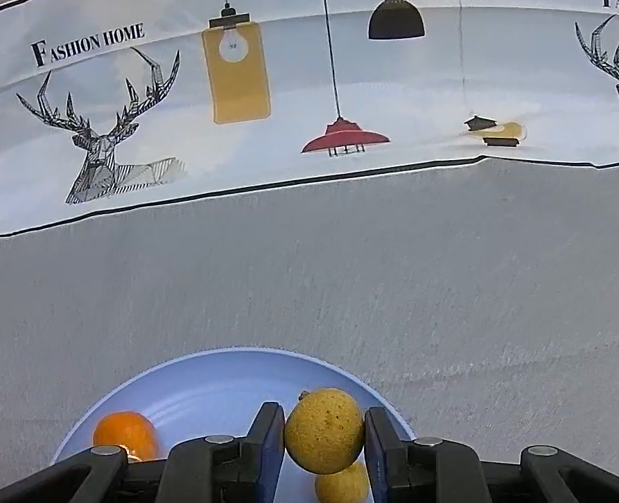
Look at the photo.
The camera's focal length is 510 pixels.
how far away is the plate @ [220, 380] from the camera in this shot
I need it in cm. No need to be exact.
28
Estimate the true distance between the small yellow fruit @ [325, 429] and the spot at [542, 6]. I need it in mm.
525
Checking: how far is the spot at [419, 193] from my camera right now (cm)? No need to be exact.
41
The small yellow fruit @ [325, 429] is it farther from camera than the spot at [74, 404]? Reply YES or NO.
NO.
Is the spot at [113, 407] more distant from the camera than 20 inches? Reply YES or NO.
NO.
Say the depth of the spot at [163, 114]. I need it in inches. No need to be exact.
21
